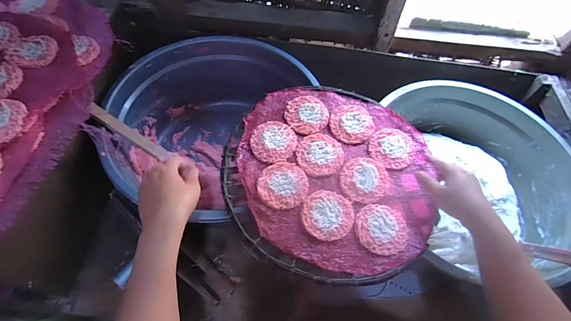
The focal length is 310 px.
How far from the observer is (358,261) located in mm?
451

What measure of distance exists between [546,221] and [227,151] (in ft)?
2.04

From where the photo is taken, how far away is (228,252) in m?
0.62

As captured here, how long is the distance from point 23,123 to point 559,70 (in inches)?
44.91

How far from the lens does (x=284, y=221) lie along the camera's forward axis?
18.70 inches

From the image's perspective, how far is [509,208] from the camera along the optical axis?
63.3 cm

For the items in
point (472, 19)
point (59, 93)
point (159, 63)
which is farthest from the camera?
point (472, 19)

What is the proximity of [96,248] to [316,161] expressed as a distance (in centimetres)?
46.3

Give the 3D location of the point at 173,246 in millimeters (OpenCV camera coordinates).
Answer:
(-126, 97, 351)

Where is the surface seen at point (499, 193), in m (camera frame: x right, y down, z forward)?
(0.441, 0.068, 0.643)

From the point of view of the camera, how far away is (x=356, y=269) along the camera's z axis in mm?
445

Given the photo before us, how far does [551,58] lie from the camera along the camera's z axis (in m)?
0.79

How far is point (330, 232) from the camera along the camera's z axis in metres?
0.46

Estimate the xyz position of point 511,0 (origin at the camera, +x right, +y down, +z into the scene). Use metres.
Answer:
(0.754, -0.533, 1.042)

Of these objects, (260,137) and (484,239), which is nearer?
(484,239)

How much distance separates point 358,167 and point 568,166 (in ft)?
1.37

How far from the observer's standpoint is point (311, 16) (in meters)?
0.84

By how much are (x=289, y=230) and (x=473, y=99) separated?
19.80 inches

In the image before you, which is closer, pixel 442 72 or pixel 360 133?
pixel 360 133

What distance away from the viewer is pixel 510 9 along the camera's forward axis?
3.487 ft

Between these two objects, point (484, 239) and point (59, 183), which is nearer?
point (484, 239)

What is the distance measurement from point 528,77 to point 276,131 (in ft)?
1.98

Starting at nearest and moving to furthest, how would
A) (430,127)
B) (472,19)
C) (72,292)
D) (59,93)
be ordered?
1. (59,93)
2. (72,292)
3. (430,127)
4. (472,19)
